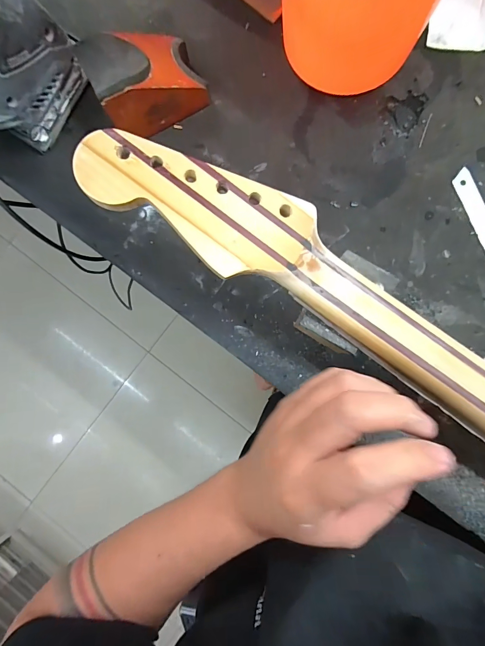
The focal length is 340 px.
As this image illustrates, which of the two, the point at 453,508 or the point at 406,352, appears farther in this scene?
the point at 453,508

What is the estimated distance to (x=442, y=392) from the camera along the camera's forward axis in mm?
255

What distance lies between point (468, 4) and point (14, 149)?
1.566 feet

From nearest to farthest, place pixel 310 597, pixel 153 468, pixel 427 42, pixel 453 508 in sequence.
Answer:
pixel 310 597
pixel 453 508
pixel 427 42
pixel 153 468

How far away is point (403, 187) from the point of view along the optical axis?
33.0 centimetres

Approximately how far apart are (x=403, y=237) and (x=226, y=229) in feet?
0.619

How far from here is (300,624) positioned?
8.64 inches

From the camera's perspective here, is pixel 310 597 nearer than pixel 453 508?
Yes

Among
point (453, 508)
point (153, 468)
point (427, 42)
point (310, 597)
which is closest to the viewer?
point (310, 597)

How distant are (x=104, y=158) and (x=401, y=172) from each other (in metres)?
0.272

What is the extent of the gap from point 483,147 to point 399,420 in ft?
1.009

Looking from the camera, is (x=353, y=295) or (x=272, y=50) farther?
(x=272, y=50)

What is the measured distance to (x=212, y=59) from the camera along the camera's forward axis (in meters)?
0.351

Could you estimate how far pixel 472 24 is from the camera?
0.332 m

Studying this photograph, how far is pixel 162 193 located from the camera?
0.235 m

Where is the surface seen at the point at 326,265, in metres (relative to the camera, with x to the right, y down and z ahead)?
(0.062, -0.043, 0.251)

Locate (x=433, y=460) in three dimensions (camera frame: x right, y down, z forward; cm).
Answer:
(9.4, 6.8, 16.7)

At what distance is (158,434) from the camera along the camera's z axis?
1.341 m

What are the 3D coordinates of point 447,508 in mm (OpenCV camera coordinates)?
(189, 170, 311)

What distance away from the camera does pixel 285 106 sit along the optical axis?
34.3cm

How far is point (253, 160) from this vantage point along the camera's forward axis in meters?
0.340

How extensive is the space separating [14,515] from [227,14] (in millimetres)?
1366

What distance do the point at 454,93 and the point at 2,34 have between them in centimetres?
40.6
